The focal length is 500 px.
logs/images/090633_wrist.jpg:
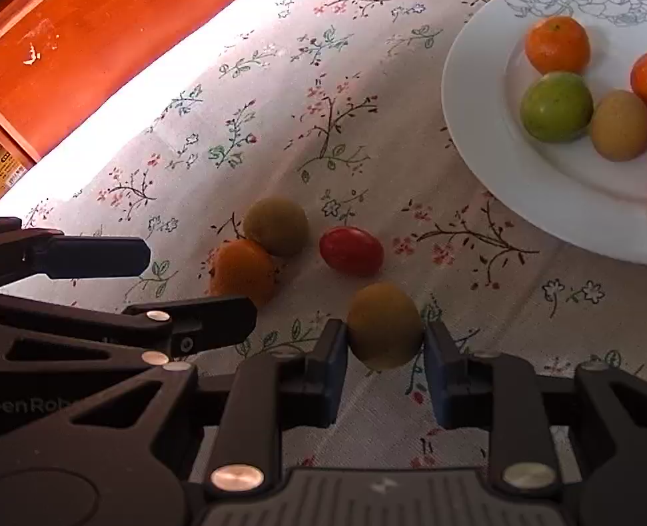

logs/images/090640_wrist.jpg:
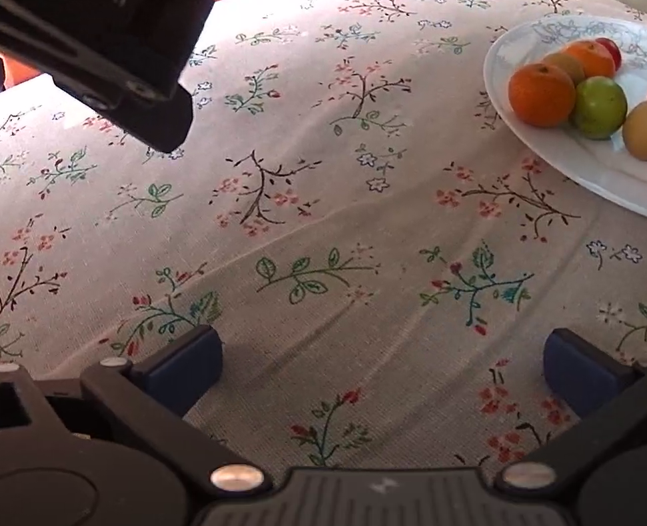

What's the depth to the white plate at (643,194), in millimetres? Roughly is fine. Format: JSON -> {"value_mm": 176}
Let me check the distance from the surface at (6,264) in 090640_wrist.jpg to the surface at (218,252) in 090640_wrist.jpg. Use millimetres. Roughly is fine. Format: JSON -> {"value_mm": 107}
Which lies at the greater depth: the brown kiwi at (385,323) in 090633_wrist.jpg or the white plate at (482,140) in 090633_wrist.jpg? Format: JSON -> {"value": "white plate"}
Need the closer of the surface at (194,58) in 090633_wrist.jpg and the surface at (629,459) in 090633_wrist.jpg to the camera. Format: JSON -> {"value": "surface at (629,459) in 090633_wrist.jpg"}
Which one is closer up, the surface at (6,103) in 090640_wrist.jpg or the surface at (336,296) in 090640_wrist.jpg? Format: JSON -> {"value": "surface at (336,296) in 090640_wrist.jpg"}
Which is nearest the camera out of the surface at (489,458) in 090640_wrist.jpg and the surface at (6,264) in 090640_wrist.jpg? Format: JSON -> {"value": "surface at (489,458) in 090640_wrist.jpg"}
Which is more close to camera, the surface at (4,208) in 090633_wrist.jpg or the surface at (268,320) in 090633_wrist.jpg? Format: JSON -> {"value": "surface at (268,320) in 090633_wrist.jpg"}
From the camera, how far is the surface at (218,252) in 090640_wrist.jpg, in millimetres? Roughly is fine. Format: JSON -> {"value_mm": 194}
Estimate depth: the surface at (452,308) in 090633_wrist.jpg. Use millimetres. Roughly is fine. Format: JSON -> {"value_mm": 187}
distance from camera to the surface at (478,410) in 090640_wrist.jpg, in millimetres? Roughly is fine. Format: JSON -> {"value_mm": 140}
